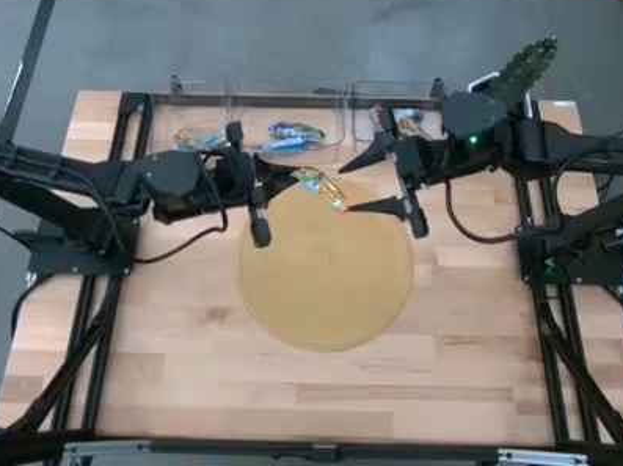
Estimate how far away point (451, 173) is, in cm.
66.3
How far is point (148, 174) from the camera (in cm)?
60.4
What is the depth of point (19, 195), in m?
0.781
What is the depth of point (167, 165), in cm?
60.9
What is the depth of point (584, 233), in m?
0.862
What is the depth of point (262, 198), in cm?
69.9
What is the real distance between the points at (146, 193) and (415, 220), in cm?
34.9
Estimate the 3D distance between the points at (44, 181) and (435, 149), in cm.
52.0
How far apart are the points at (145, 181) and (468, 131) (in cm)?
40.0
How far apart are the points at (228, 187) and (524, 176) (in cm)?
38.1
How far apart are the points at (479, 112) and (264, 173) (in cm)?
30.5
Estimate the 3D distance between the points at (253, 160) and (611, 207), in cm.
58.0
